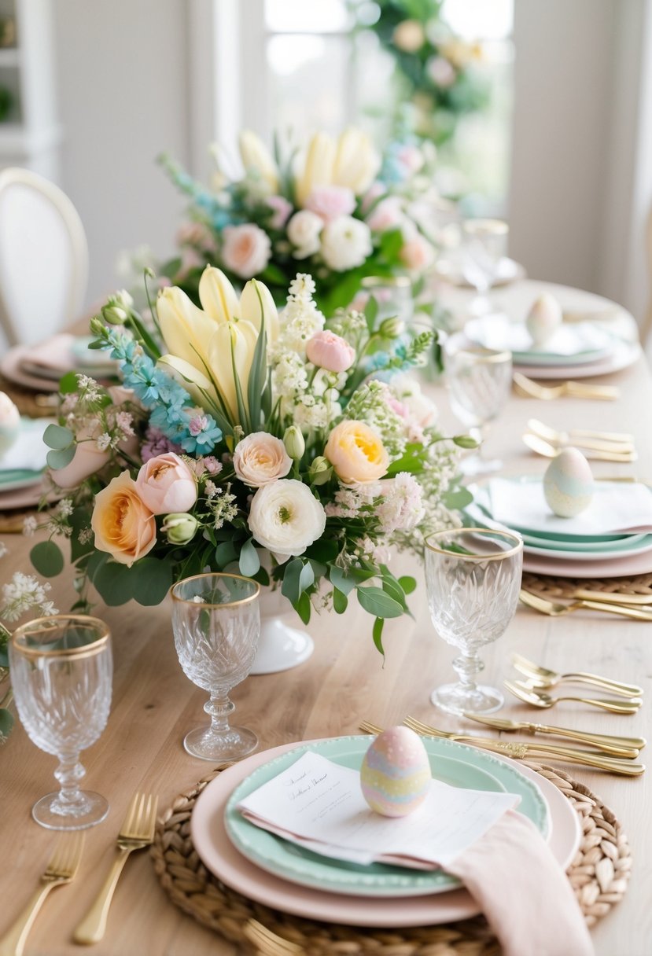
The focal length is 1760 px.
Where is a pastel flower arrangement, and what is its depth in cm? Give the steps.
Pixel: (249, 450)
Endpoints: (51, 454), (471, 443)
Span in pixels = sqrt((471 - 51)**2 + (454 - 443)**2) = 420 px
Physical span ~ 35.9 cm
Distance from the camera = focal length * physical span / span in pixels = 1760 * 35.9 / 420 = 150.4 cm
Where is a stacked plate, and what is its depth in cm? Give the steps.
Pixel: (346, 880)
Endpoints: (197, 851), (579, 825)
Span in pixels = sqrt((579 - 197)**2 + (851 - 825)**2) = 383 px
Physical span ~ 26.2 cm
Distance from the camera = focal length * physical span / span in pixels = 1760 * 26.2 / 383 = 120.4 cm
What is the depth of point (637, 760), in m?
1.387
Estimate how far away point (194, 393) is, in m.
1.521
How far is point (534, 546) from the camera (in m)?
1.749
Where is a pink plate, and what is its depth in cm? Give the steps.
Pixel: (337, 902)
Endpoints: (199, 853), (566, 864)
Span in pixels = sqrt((566 - 199)**2 + (864 - 853)**2) = 367 px
Physical span ~ 24.8 cm
Distance from the camera = focal length * physical span / span in pixels = 1760 * 24.8 / 367 = 118.9 cm
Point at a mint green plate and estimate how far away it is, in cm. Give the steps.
Pixel: (373, 874)
Endpoints: (236, 848), (537, 788)
Span in pixels = sqrt((537 - 236)**2 + (848 - 788)**2) = 307 px
Physical span ~ 21.4 cm
Distance from the camera = focal length * physical span / span in pixels = 1760 * 21.4 / 307 = 122.7 cm
